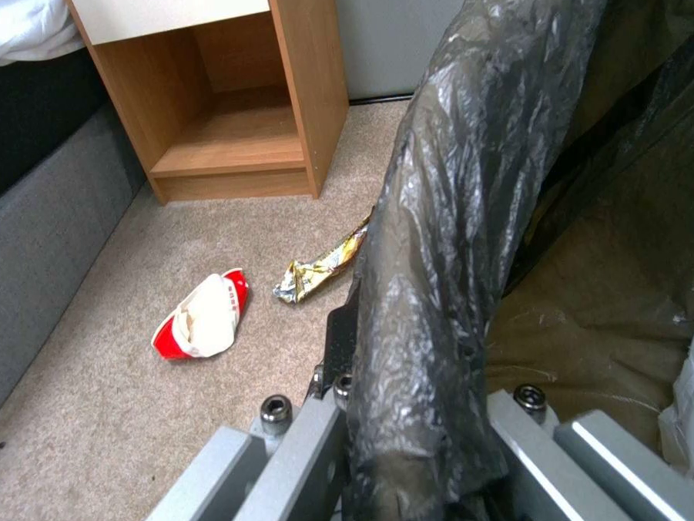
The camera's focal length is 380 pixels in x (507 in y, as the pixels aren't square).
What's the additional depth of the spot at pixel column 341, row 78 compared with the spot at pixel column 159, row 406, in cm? The offset in depth of the spot at pixel column 341, row 78 relative to the spot at pixel column 159, row 406 is 33.3 centimetres.
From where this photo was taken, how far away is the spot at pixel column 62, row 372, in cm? The range from the camera to the spot at pixel column 62, row 372 is 56.3 centimetres.
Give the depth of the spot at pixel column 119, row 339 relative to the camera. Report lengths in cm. Looking through the camera, the spot at pixel column 119, row 339 is about 58.9 centimetres away.
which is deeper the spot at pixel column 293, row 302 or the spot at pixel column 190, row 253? Between the spot at pixel column 293, row 302 and the spot at pixel column 190, row 253, the greater distance from the camera belongs to the spot at pixel column 190, row 253.
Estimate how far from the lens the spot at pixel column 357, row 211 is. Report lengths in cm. Judging by eye, the spot at pixel column 357, row 211 is 69.4 centimetres from the camera.
